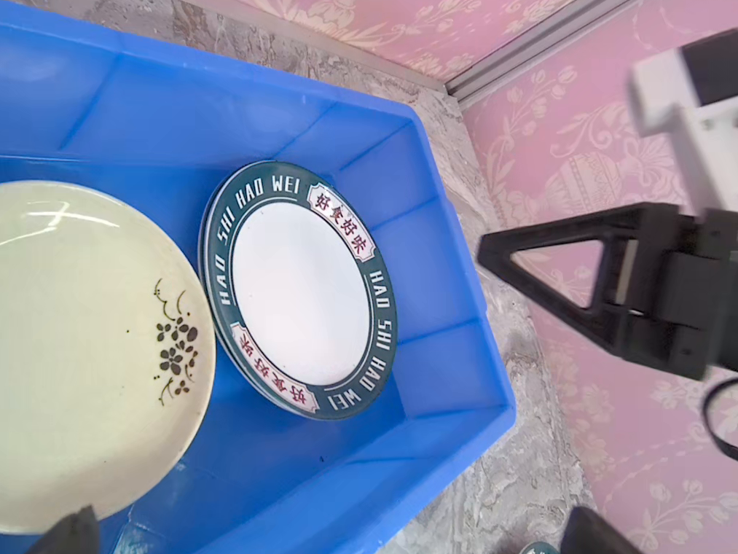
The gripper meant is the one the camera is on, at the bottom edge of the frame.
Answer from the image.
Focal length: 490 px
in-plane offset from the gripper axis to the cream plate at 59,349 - 12.8 cm left, 5.6 cm down
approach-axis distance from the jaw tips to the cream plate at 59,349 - 13.2 cm
